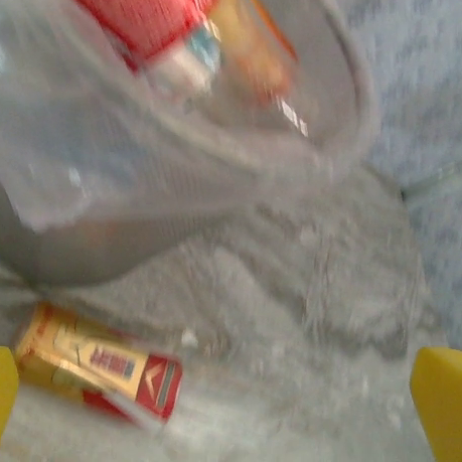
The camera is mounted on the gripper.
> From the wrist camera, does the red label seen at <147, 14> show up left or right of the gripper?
Left
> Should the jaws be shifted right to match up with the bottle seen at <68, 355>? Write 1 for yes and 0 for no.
0
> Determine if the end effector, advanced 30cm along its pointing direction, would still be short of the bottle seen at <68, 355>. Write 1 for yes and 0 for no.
0
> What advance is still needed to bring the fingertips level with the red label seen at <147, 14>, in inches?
Approximately 4.4in
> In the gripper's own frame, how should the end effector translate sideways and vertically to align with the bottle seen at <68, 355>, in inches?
Left 4.2in; down 5.9in
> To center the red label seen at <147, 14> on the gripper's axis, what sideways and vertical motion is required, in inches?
Left 1.1in; up 3.1in
